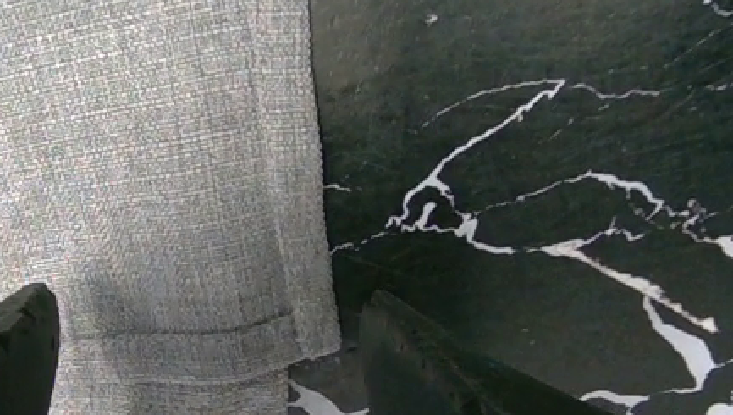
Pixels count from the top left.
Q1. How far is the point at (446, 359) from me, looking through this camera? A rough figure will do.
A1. 11 cm

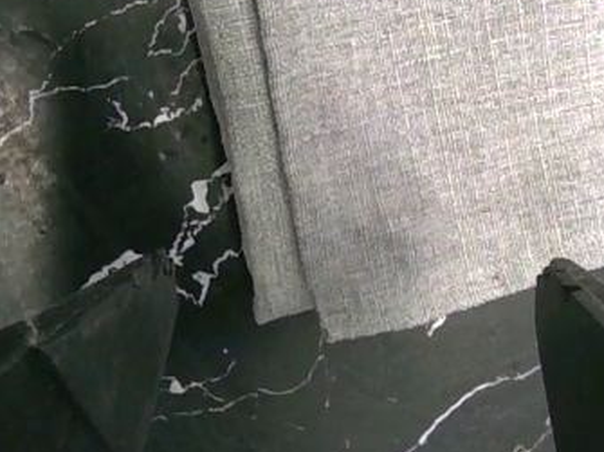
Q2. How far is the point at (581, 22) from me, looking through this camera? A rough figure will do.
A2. 18 cm

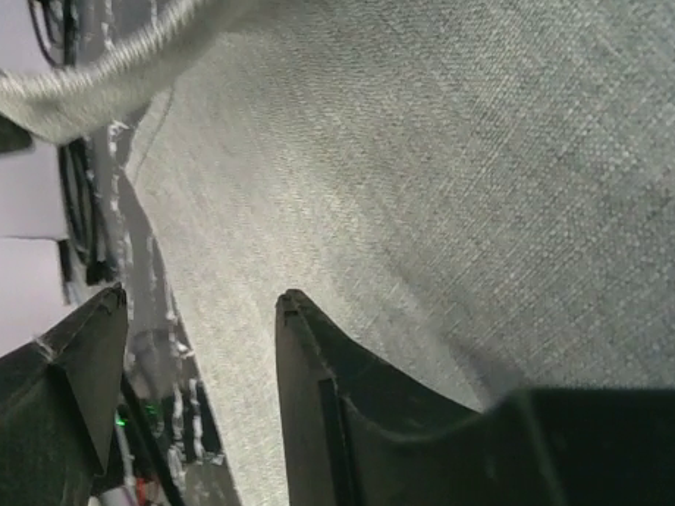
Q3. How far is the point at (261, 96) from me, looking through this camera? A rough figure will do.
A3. 21 cm

